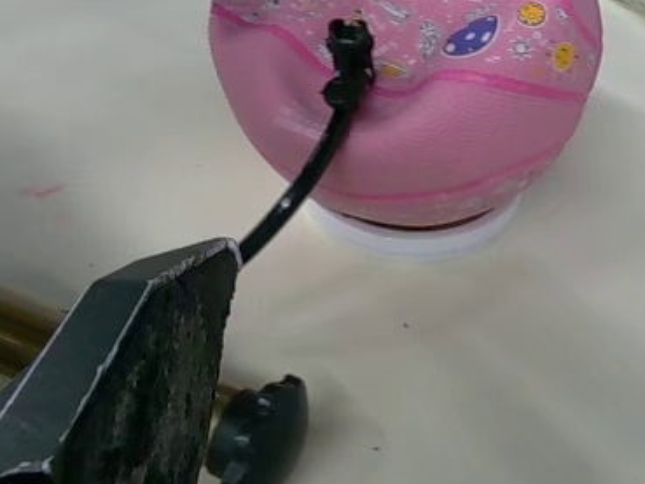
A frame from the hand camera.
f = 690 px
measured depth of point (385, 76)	27 cm.
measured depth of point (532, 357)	27 cm.
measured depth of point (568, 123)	26 cm.
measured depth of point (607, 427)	24 cm.
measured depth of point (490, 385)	26 cm.
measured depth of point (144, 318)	7 cm.
